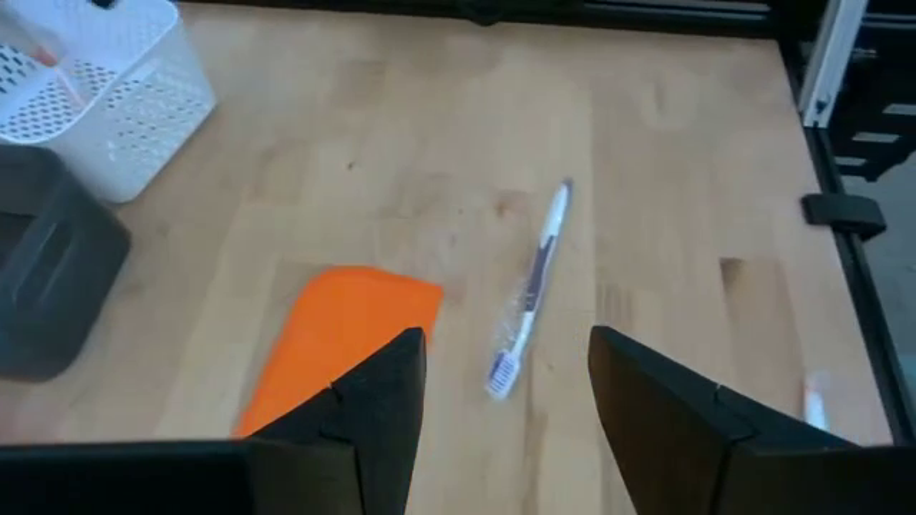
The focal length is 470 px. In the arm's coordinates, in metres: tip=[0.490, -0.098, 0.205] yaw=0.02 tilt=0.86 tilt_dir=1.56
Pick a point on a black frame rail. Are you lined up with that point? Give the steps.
Black frame rail: pixel (876, 312)
Where the gripper would land, going straight down: (468, 453)
Gap right in the picture ≈ 0.288 m
Gap up in the picture ≈ 0.090 m
Picture right, in the arm's axes = (cos(yaw), sin(yaw)) = (cos(0.02), sin(0.02)) = (1.000, 0.020)
Picture up, in the arm's axes = (-sin(yaw), cos(yaw)) = (-0.020, 1.000)
Move = gap right · picture right + gap up · picture up = 0.288 · (1.000, 0.020) + 0.090 · (-0.020, 1.000) = (0.286, 0.096) m
Target = tip + move = (0.490, -0.098) + (0.286, 0.096) = (0.776, -0.002) m
Length of the move = √(0.286² + 0.096²) = 0.302 m
Lined up (within 0.02 m)? 0.302 ≥ 0.02, so no
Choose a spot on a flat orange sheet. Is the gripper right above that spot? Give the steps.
Flat orange sheet: pixel (344, 344)
Where the gripper would land, going straight down: (468, 453)
Gap right in the picture ≈ -0.084 m
Gap up in the picture ≈ 0.070 m
Picture right, in the arm's axes = (cos(yaw), sin(yaw)) = (cos(0.02), sin(0.02)) = (1.000, 0.020)
Picture up, in the arm's axes = (-sin(yaw), cos(yaw)) = (-0.020, 1.000)
Move = gap right · picture right + gap up · picture up = -0.084 · (1.000, 0.020) + 0.070 · (-0.020, 1.000) = (-0.085, 0.068) m
Target = tip + move = (0.490, -0.098) + (-0.085, 0.068) = (0.405, -0.030) m
Length of the move = √((-0.085)² + 0.068²) = 0.109 m
Lined up (within 0.02 m)? 0.109 ≥ 0.02, so no
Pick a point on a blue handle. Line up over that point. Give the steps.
Blue handle: pixel (528, 291)
Where the gripper would land, going straight down: (468, 453)
Gap right in the picture ≈ 0.044 m
Gap up in the picture ≈ 0.108 m
Picture right, in the arm's axes = (cos(yaw), sin(yaw)) = (cos(0.02), sin(0.02)) = (1.000, 0.020)
Picture up, in the arm's axes = (-sin(yaw), cos(yaw)) = (-0.020, 1.000)
Move = gap right · picture right + gap up · picture up = 0.044 · (1.000, 0.020) + 0.108 · (-0.020, 1.000) = (0.042, 0.109) m
Target = tip + move = (0.490, -0.098) + (0.042, 0.109) = (0.532, 0.011) m
Length of the move = √(0.042² + 0.109²) = 0.117 m
Lined up to begin with (within 0.02 m)? 0.117 ≥ 0.02, so no
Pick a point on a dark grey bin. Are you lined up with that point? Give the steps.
Dark grey bin: pixel (52, 272)
Where the gripper would land, going straight down: (468, 453)
Gap right in the picture ≈ -0.256 m
Gap up in the picture ≈ 0.095 m
Picture right, in the arm's axes = (cos(yaw), sin(yaw)) = (cos(0.02), sin(0.02)) = (1.000, 0.020)
Picture up, in the arm's axes = (-sin(yaw), cos(yaw)) = (-0.020, 1.000)
Move = gap right · picture right + gap up · picture up = -0.256 · (1.000, 0.020) + 0.095 · (-0.020, 1.000) = (-0.258, 0.090) m
Target = tip + move = (0.490, -0.098) + (-0.258, 0.090) = (0.232, -0.008) m
Length of the move = √((-0.258)² + 0.090²) = 0.273 m
Lined up (within 0.02 m)? 0.273 ≥ 0.02, so no
